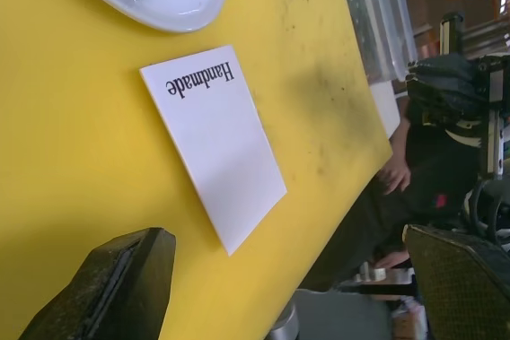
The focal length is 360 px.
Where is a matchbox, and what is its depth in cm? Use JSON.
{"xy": [215, 141], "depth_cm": 16.4}
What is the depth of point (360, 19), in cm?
42.0
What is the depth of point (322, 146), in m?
0.283
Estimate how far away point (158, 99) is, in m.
0.137
